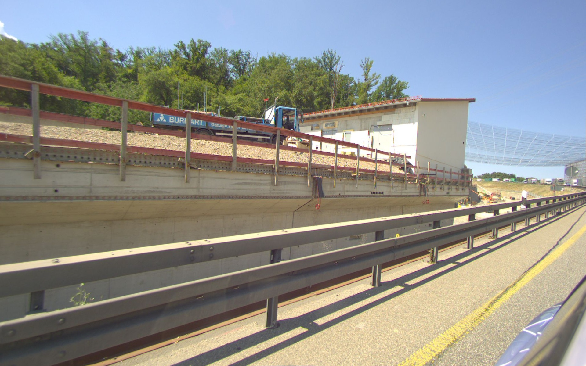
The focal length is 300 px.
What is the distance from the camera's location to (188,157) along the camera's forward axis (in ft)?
27.9

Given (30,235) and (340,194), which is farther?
(340,194)

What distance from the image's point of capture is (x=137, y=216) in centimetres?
878

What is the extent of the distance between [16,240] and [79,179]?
2087 mm

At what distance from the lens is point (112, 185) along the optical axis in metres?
7.42

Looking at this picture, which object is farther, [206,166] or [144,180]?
[206,166]

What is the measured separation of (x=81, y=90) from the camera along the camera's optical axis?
677cm

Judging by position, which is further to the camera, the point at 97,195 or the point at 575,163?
the point at 575,163

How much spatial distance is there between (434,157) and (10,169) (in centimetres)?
2230

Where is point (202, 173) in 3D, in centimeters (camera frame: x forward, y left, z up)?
(900, 256, 17)

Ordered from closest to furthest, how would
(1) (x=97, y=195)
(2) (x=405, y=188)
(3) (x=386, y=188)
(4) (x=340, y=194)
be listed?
(1) (x=97, y=195) < (4) (x=340, y=194) < (3) (x=386, y=188) < (2) (x=405, y=188)

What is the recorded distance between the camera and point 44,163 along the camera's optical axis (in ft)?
21.4

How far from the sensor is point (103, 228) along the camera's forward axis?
27.2ft

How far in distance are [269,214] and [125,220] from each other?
521 cm

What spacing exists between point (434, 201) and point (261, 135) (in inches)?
542

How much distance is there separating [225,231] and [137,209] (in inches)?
130

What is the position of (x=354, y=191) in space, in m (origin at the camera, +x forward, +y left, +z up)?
(14.11, -3.04, -0.52)

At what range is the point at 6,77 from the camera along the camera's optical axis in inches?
236

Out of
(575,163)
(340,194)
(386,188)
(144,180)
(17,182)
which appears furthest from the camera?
(575,163)

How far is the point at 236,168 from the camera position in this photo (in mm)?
9777

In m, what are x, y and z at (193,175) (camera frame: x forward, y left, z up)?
(8.81, 2.78, 0.12)

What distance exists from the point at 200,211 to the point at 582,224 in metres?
13.5

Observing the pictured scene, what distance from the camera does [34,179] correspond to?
21.1 ft
